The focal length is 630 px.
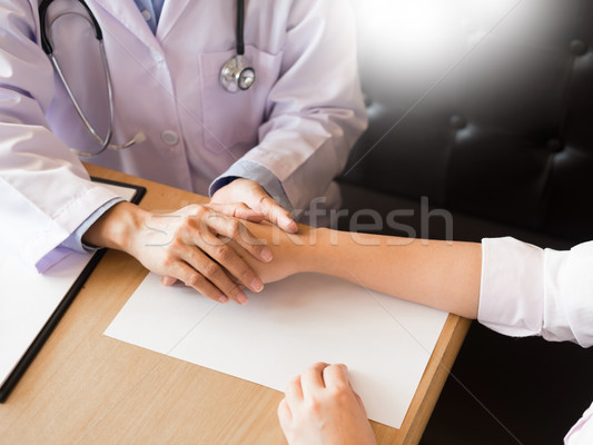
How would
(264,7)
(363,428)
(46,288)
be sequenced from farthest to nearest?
(264,7) → (46,288) → (363,428)

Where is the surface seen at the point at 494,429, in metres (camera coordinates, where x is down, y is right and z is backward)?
(0.33, 0.31, -0.98)

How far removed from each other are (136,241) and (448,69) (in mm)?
708

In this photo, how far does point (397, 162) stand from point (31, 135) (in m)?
0.79

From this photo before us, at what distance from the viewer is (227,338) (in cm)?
77

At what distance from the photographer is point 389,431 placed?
0.68 metres

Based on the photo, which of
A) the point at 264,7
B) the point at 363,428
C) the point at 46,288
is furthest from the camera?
the point at 264,7

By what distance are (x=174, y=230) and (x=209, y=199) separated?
0.43ft

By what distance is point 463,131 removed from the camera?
50.4 inches

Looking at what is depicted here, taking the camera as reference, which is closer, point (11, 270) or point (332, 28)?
point (11, 270)

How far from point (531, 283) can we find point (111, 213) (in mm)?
569

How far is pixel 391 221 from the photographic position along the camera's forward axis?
4.63ft

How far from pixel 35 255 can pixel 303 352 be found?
38cm

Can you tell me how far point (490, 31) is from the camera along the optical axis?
1.13m

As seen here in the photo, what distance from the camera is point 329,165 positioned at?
1.15 m

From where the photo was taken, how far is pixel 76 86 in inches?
41.9

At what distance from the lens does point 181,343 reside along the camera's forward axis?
0.76 meters

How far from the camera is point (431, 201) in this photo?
142cm

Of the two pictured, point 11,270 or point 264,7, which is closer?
point 11,270

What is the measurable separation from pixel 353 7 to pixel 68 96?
58 centimetres

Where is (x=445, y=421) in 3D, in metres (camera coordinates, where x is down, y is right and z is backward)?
(0.32, 0.24, -1.01)

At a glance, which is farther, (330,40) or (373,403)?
(330,40)

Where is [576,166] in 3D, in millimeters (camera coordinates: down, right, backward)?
(-108, 537, -1198)
